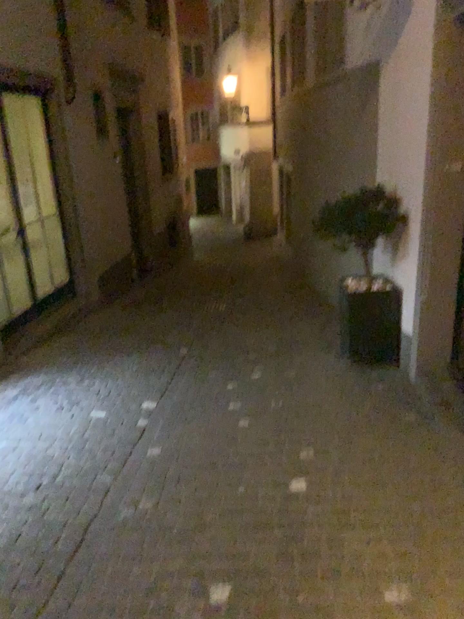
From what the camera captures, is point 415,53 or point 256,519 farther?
point 415,53

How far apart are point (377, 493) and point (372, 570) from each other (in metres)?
0.63

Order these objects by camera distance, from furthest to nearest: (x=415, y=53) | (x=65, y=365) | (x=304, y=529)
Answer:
(x=65, y=365)
(x=415, y=53)
(x=304, y=529)

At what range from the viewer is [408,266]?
369 cm

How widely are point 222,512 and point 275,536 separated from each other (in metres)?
0.33

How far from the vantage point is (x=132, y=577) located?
217cm

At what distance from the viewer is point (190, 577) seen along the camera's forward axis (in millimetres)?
2156

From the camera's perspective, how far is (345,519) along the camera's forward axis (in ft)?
8.15

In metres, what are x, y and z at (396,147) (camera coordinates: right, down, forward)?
(1.31, -1.23, 4.06)

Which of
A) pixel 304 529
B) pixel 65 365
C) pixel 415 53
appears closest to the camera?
pixel 304 529

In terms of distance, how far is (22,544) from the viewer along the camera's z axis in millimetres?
2406

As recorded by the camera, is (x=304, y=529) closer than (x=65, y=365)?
Yes

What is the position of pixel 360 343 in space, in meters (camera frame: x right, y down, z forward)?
(1.09, 0.34, 4.36)

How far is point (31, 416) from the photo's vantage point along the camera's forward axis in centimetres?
369

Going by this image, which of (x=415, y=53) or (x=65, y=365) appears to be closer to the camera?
(x=415, y=53)

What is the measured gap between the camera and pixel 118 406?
153 inches

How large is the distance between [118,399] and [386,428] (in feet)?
6.52

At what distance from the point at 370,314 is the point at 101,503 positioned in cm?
261

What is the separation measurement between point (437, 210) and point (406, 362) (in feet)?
3.77

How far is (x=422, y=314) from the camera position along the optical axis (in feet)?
11.9

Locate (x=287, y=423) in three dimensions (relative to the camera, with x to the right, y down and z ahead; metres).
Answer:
(0.40, 0.85, 3.65)

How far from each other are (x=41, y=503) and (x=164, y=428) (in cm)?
108

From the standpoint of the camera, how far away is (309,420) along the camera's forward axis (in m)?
3.66
